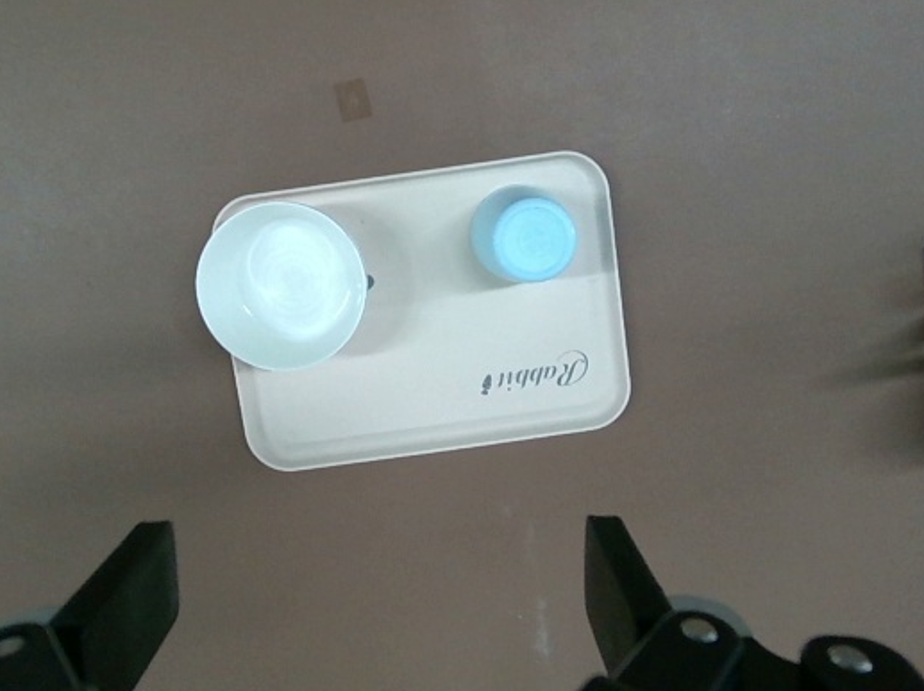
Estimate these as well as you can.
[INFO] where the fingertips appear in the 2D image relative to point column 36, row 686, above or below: above
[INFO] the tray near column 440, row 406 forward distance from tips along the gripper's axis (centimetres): 38.2
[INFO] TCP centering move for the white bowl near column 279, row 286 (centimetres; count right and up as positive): [-10.2, 1.8]
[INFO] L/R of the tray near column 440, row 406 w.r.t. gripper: right
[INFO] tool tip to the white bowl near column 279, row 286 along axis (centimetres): 36.4
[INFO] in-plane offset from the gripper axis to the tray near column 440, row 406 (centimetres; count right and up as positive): [2.0, -8.0]
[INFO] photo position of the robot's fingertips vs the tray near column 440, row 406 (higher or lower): lower
